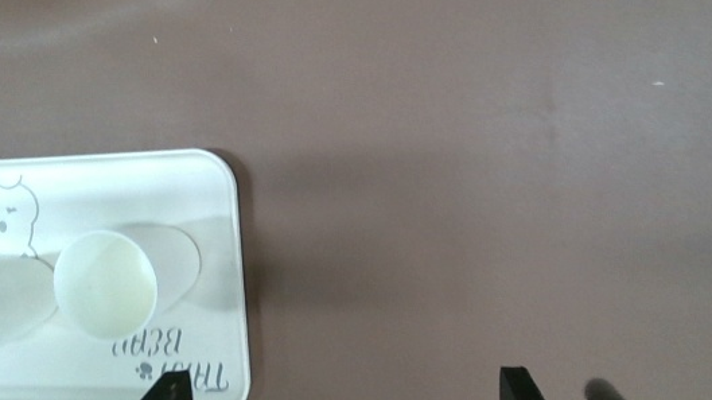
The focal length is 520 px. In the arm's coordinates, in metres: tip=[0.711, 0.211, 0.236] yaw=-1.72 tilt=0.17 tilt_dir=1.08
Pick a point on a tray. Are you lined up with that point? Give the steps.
Tray: at (58, 372)
Where the gripper would land: (414, 246)
Offset right in the image ≈ -0.310 m
Offset up in the image ≈ -0.115 m
Image right, in the arm's axes = (cos(yaw), sin(yaw)) = (cos(-1.72), sin(-1.72)) = (-0.149, -0.989)
Image up, in the arm's axes = (-sin(yaw), cos(yaw)) = (0.989, -0.149)
Move = offset right × image right + offset up × image up = -0.310 × (-0.149, -0.989) + (-0.115) × (0.989, -0.149) = (-0.068, 0.324) m
New position = tip + move = (0.711, 0.211) + (-0.068, 0.324) = (0.643, 0.535) m
Length of the move = √((-0.068)² + 0.324²) = 0.331 m
Lined up (within 0.02 m)? 0.331 ≥ 0.02, so no
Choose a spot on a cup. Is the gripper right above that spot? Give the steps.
Cup: at (117, 278)
Where the gripper would land: (414, 246)
Offset right in the image ≈ -0.203 m
Offset up in the image ≈ -0.014 m
Image right, in the arm's axes = (cos(yaw), sin(yaw)) = (cos(-1.72), sin(-1.72)) = (-0.149, -0.989)
Image up, in the arm's axes = (-sin(yaw), cos(yaw)) = (0.989, -0.149)
Move = offset right × image right + offset up × image up = -0.203 × (-0.149, -0.989) + (-0.014) × (0.989, -0.149) = (0.016, 0.203) m
New position = tip + move = (0.711, 0.211) + (0.016, 0.203) = (0.727, 0.414) m
Length of the move = √(0.016² + 0.203²) = 0.204 m
Lined up (within 0.02 m)? 0.204 ≥ 0.02, so no
